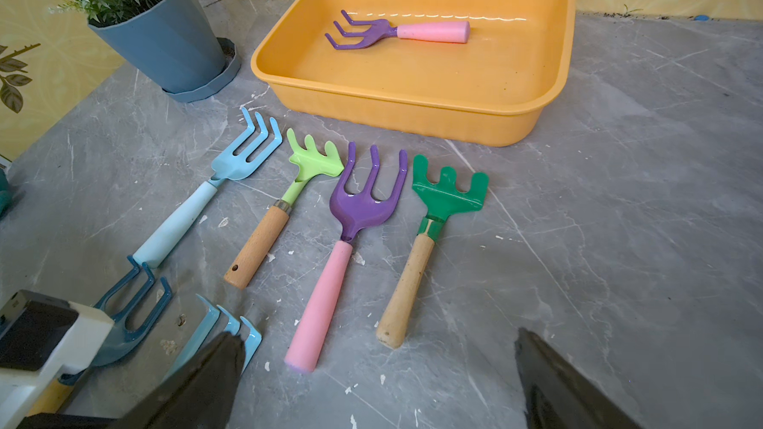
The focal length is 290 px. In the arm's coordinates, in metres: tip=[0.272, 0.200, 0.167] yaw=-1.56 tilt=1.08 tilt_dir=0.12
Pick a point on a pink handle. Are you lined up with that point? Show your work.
Pink handle: at (311, 331)
Going straight down, the gripper lands at: (407, 377)
Gap right in the picture ~ -0.076 m
Gap up in the picture ~ 0.029 m
Picture right, in the arm's axes = (cos(yaw), sin(yaw)) = (cos(-1.56), sin(-1.56)) = (0.011, -1.000)
Picture up, in the arm's axes = (-sin(yaw), cos(yaw)) = (1.000, 0.011)
Move = gap right * picture right + gap up * picture up = -0.076 * (0.011, -1.000) + 0.029 * (1.000, 0.011) = (0.028, 0.076) m
Goal = tip + move = (0.272, 0.200) + (0.028, 0.076) = (0.300, 0.276) m
Distance to move = sqrt(0.028**2 + 0.076**2) = 0.081 m
Lined up (within 0.02 m)? 0.081 >= 0.02, so no
